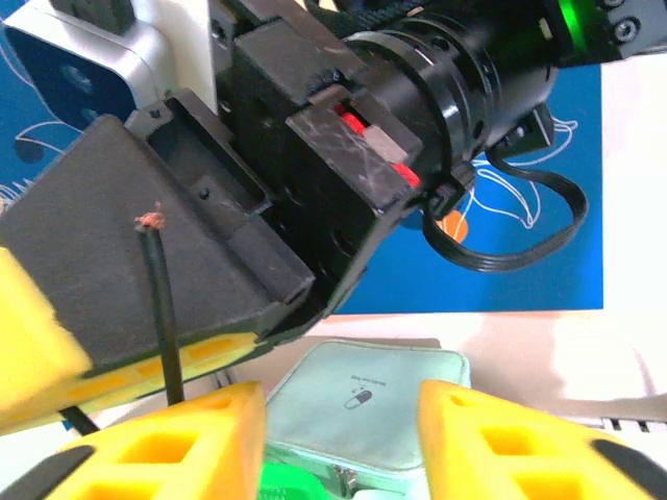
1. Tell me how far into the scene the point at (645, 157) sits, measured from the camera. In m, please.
0.454 meters
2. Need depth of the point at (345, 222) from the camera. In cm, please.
7.6 centimeters
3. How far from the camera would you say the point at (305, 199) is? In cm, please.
8.3 centimeters
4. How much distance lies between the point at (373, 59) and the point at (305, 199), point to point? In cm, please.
5.6 centimeters
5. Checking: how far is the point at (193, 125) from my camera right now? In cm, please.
10.4 centimeters
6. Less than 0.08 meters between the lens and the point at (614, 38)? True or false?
false
